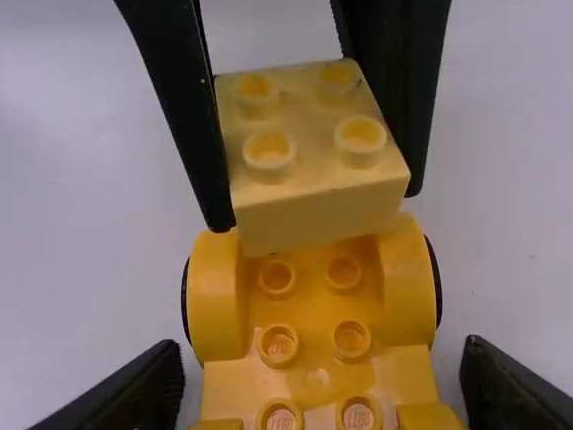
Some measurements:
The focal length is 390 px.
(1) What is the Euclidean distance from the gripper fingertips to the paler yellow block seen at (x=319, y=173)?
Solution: Distance from the fingertips to the paler yellow block seen at (x=319, y=173): 5.0 centimetres.
